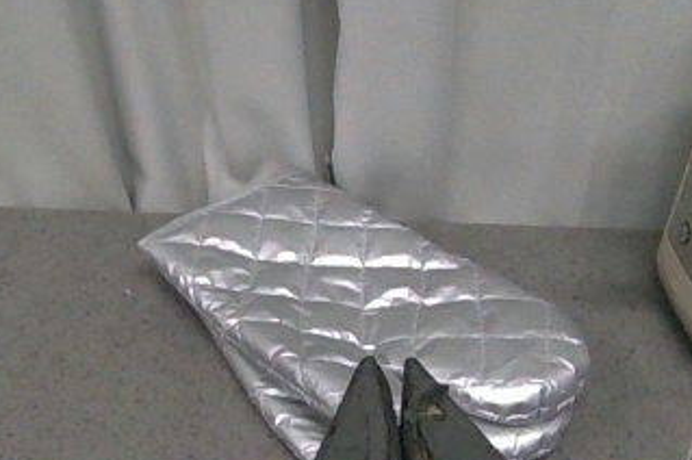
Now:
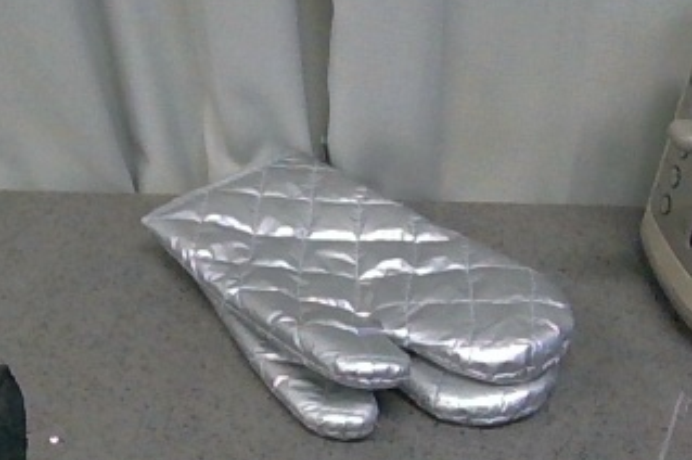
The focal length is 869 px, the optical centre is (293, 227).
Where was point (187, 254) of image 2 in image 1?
[185, 281]
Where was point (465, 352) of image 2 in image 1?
[476, 392]
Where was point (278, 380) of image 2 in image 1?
[279, 418]
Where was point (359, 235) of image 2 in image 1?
[364, 261]
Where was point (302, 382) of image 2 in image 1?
[304, 421]
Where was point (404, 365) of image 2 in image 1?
hidden
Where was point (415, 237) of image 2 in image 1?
[423, 264]
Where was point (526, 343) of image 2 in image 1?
[540, 384]
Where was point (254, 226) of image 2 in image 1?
[255, 251]
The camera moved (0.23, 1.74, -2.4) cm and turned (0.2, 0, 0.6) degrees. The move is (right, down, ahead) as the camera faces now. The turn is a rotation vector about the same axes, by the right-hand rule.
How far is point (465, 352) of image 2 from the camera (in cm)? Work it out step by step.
Match in image 1: (476, 392)
Lens distortion: small
Corrected for the turn = (476, 392) rotated by (-0.2, 0, -0.6) degrees = (478, 393)
Disparity in y = 393 - 352 = 41 px
Pixels from centre = 393 - 227 = 166 px
Depth = (focal length * move down - pixels from centre * move ahead) / disparity = (869 * 1.74 - 166 * (-2.4)) / 41 = (1512.06 - (-398.4)) / 41 = 1910.46 / 41 = 46.6 cm
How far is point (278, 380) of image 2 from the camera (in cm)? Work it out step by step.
Match in image 1: (279, 418)
Lens distortion: small
Corrected for the turn = (279, 418) rotated by (-0.2, 0, -0.6) degrees = (281, 421)
Disparity in y = 421 - 380 = 41 px
Pixels from centre = 421 - 227 = 194 px
Depth = (focal length * move down - pixels from centre * move ahead) / disparity = (869 * 1.74 - 194 * (-2.4)) / 41 = (1512.06 - (-465.6)) / 41 = 1977.66 / 41 = 48.2 cm
